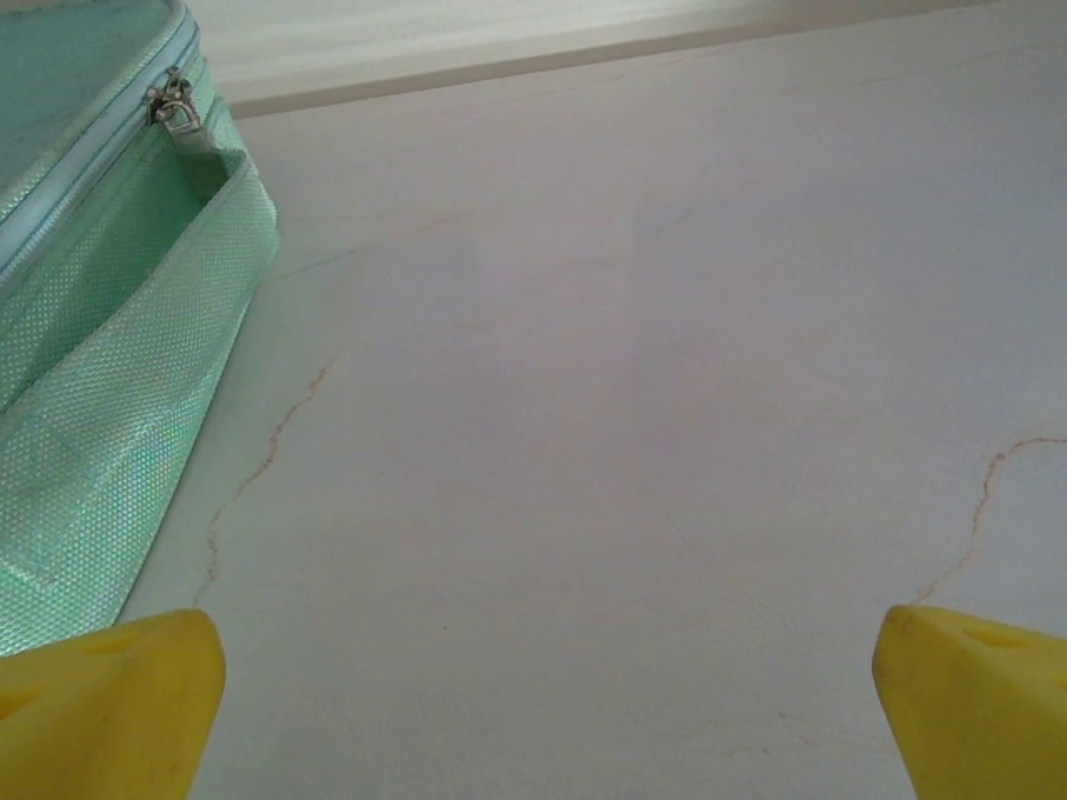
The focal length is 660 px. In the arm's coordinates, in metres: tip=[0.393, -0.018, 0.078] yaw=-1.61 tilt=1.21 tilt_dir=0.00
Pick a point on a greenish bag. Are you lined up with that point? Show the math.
Greenish bag: at (139, 224)
Going straight down, the gripper lands at: (574, 765)
Offset right in the picture ≈ -0.116 m
Offset up in the picture ≈ 0.128 m
Picture right, in the arm's axes = (cos(yaw), sin(yaw)) = (cos(-1.61), sin(-1.61)) = (-0.039, -0.999)
Picture up, in the arm's axes = (-sin(yaw), cos(yaw)) = (0.999, -0.039)
Move = offset right × picture right + offset up × picture up = -0.116 × (-0.039, -0.999) + 0.128 × (0.999, -0.039) = (0.132, 0.111) m
Target = tip + move = (0.393, -0.018) + (0.132, 0.111) = (0.525, 0.093) m
Distance to move = √(0.132² + 0.111²) = 0.172 m
Lined up (within 0.02 m)? 0.172 ≥ 0.02, so no
